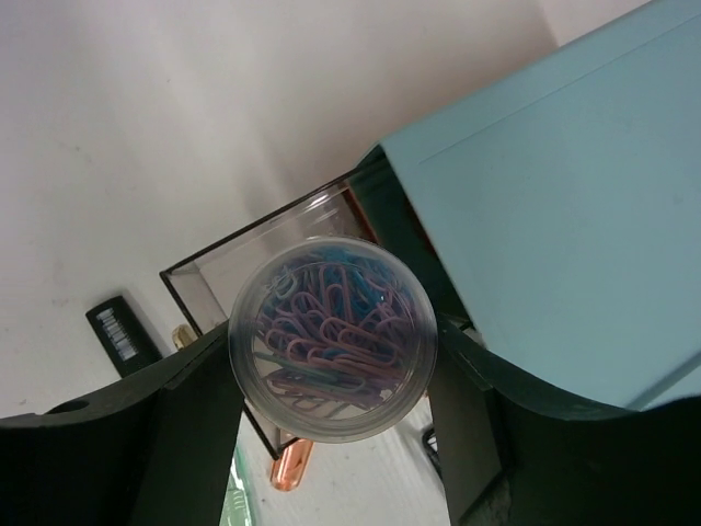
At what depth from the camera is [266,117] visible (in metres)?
0.292

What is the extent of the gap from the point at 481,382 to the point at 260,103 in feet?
0.852

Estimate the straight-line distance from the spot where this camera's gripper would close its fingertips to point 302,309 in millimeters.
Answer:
28

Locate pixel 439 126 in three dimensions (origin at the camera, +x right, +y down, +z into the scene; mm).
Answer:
(33, -52, 162)

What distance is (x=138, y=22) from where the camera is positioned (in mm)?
275

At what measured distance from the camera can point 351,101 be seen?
11.95 inches

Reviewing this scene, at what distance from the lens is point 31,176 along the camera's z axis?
26.3 centimetres

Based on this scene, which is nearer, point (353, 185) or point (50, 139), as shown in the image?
point (353, 185)

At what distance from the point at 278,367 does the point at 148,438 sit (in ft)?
0.168

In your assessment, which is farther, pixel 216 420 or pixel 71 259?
pixel 71 259

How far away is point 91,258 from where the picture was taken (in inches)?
10.62

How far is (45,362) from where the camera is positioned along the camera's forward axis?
0.264 m

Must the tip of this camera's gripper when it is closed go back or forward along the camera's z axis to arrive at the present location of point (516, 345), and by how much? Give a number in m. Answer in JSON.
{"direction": "forward", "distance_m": 0.021}

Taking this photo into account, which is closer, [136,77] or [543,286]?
[543,286]

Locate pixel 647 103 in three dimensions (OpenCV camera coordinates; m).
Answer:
(0.126, -0.069, 0.183)

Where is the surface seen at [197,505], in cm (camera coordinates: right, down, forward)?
(-3.5, 5.4, 9.6)

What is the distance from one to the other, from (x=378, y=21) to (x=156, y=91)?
0.529 ft

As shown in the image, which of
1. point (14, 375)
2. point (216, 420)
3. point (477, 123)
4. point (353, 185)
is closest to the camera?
point (216, 420)

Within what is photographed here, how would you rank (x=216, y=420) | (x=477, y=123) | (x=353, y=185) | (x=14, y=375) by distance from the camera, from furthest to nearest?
1. (x=14, y=375)
2. (x=353, y=185)
3. (x=477, y=123)
4. (x=216, y=420)

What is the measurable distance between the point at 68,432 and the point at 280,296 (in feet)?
0.239

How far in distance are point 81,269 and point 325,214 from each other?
15.7 centimetres

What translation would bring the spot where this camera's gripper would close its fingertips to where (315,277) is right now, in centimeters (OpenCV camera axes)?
(-0.5, -1.6, -2.5)

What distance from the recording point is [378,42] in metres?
0.308

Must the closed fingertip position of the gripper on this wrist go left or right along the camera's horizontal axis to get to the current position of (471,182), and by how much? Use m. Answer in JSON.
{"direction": "right", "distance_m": 0.051}

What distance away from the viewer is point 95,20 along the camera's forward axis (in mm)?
270

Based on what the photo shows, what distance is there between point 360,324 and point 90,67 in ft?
0.868

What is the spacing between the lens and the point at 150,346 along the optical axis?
26.9 cm
